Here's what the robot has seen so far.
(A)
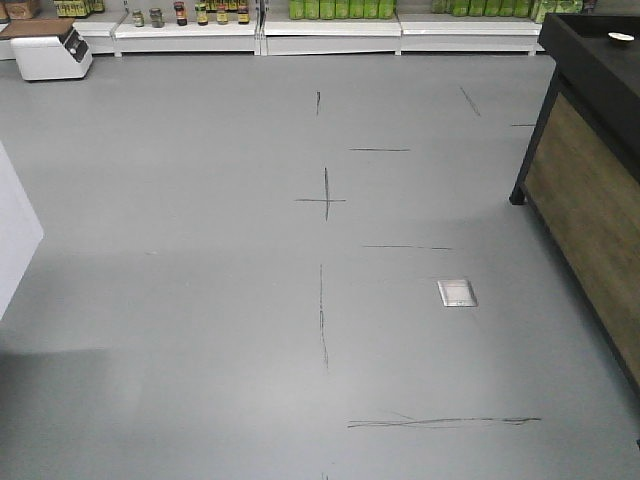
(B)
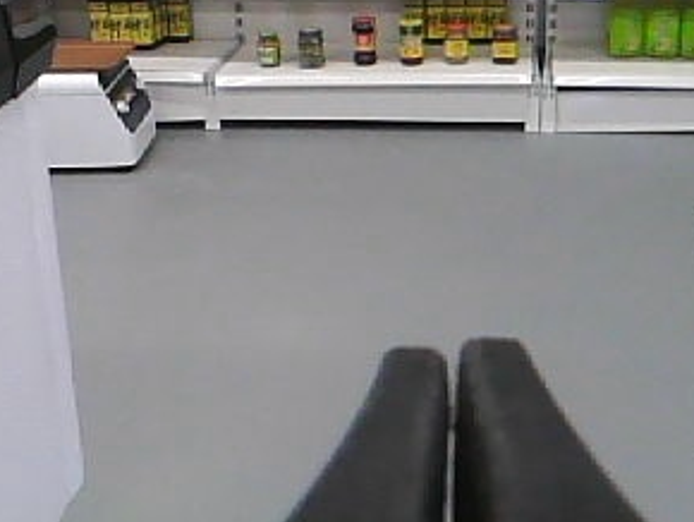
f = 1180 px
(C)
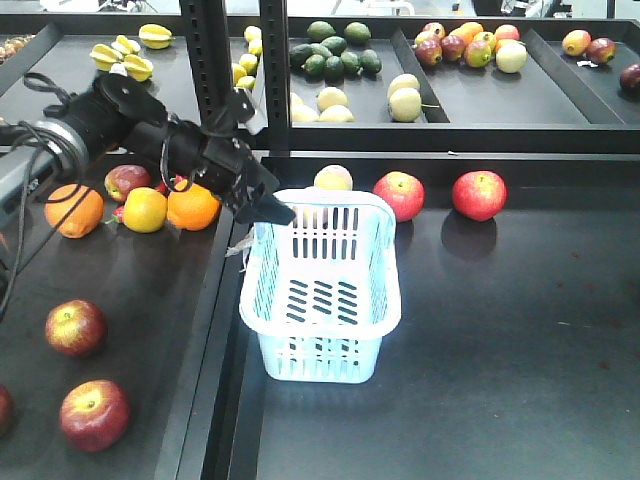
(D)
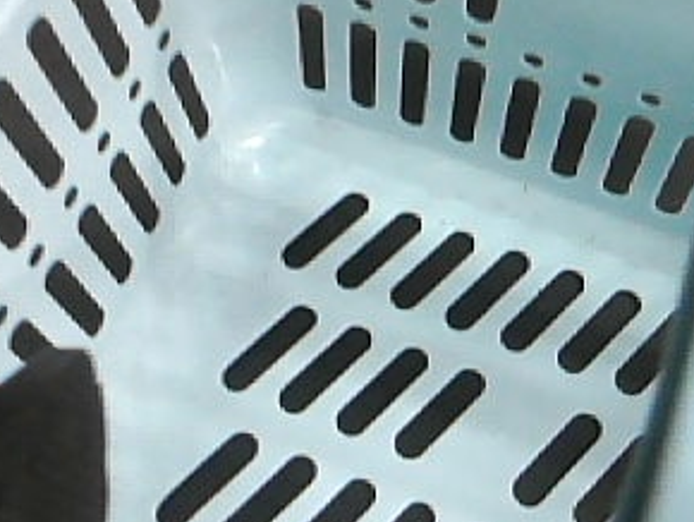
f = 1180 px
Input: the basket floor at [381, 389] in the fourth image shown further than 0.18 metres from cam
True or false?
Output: True
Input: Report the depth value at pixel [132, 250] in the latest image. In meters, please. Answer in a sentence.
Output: The range from the camera to pixel [132, 250] in the latest image is 0.36 metres.
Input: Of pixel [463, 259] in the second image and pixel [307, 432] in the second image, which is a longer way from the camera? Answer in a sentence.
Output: Between pixel [463, 259] in the second image and pixel [307, 432] in the second image, the object deeper in the scene is pixel [463, 259] in the second image.
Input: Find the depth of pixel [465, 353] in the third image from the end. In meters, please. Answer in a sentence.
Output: Along the camera's viewing axis, pixel [465, 353] in the third image from the end is 0.12 metres out.
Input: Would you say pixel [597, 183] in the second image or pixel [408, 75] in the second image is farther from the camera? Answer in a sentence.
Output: Comparing pixel [597, 183] in the second image with pixel [408, 75] in the second image, the object at greater depth is pixel [408, 75] in the second image.
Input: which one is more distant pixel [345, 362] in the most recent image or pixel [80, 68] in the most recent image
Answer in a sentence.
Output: Checking pixel [345, 362] in the most recent image against pixel [80, 68] in the most recent image, the farther from the camera turns out to be pixel [345, 362] in the most recent image.
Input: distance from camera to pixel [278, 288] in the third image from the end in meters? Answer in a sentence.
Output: The distance between the camera and pixel [278, 288] in the third image from the end comes out to 2.40 metres.
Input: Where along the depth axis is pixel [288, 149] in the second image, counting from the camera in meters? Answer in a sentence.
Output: The distance from the camera to pixel [288, 149] in the second image is 3.18 metres.
